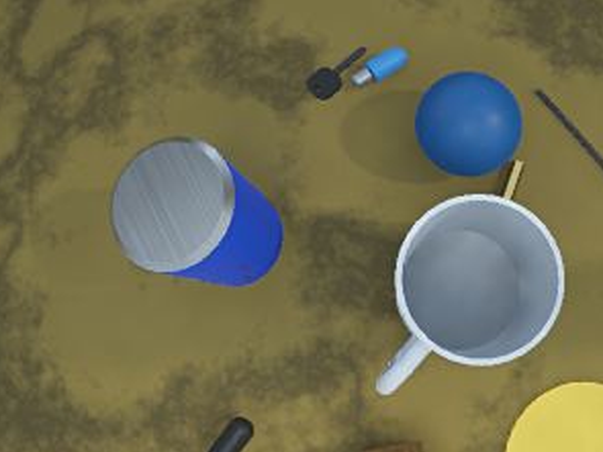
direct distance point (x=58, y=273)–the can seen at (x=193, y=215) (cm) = 20.0
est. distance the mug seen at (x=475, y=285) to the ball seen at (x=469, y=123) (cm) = 10.7
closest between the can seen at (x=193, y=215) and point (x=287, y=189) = can seen at (x=193, y=215)
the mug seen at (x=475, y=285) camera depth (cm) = 34.3
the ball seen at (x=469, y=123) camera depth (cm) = 30.1
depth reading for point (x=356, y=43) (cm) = 39.0
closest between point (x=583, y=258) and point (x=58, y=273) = point (x=583, y=258)
